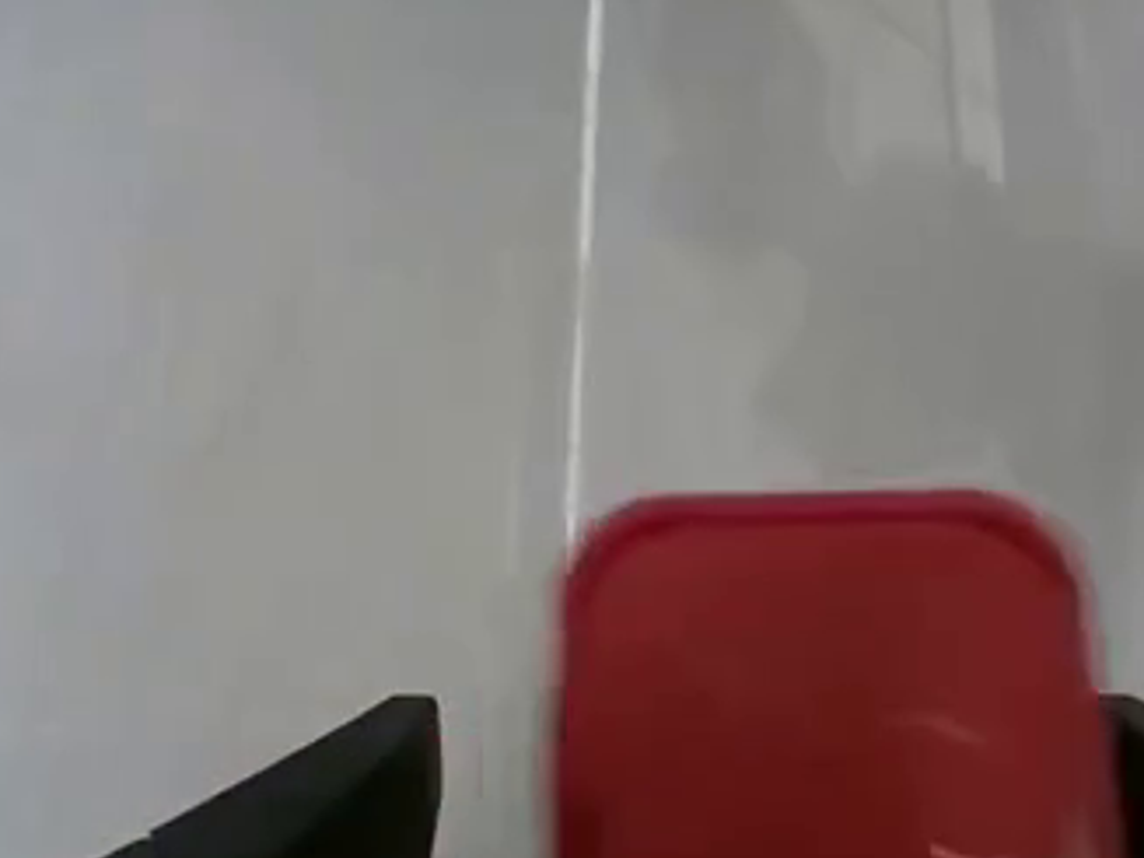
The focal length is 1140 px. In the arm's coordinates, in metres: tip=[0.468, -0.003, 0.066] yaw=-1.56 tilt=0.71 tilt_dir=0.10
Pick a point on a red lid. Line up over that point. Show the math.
Red lid: pixel (827, 775)
Going straight down, the gripper lands at: (765, 740)
Error right in the image: about 0.005 m
Error up in the image: about -0.006 m
Image right, in the arm's axes = (cos(yaw), sin(yaw)) = (cos(-1.56), sin(-1.56)) = (0.011, -1.000)
Image up, in the arm's axes = (-sin(yaw), cos(yaw)) = (1.000, 0.011)
Move = error right * image right + error up * image up = 0.005 * (0.011, -1.000) + (-0.006) * (1.000, 0.011) = (-0.006, -0.005) m
New position = tip + move = (0.468, -0.003) + (-0.006, -0.005) = (0.462, -0.008) m
Distance to move = sqrt((-0.006)^2 + (-0.005)^2) = 0.008 m
Lined up already (within 0.02 m)? 0.008 < 0.02, so yes
